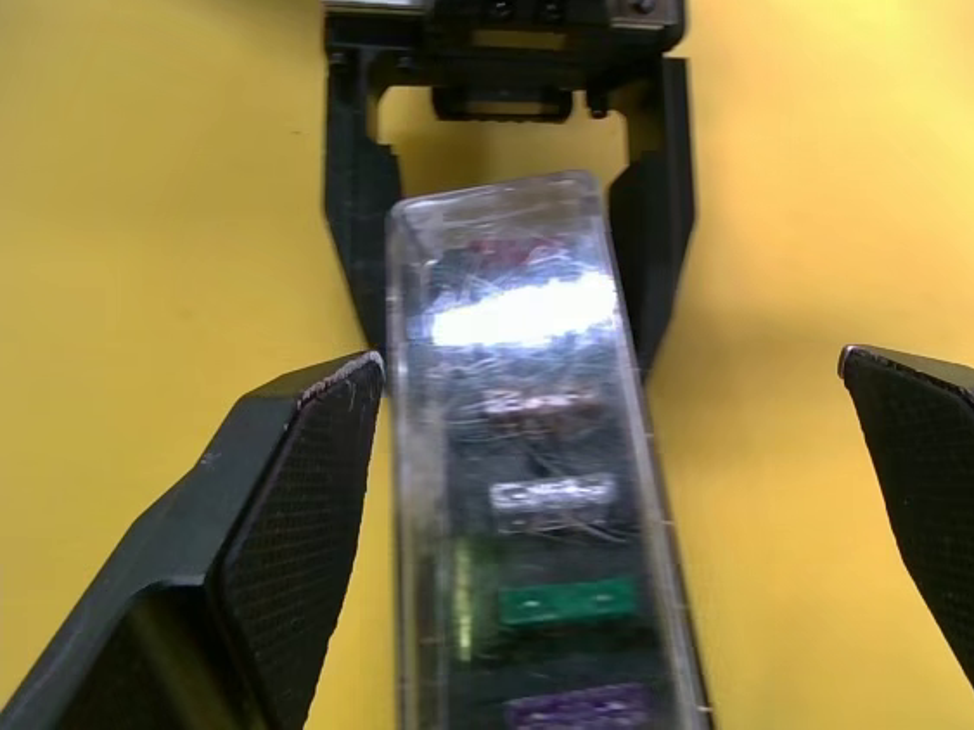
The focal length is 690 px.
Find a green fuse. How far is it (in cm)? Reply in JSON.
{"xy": [609, 599], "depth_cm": 10.0}
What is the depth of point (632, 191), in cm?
15.2
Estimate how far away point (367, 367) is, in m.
0.103
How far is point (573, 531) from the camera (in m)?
0.104
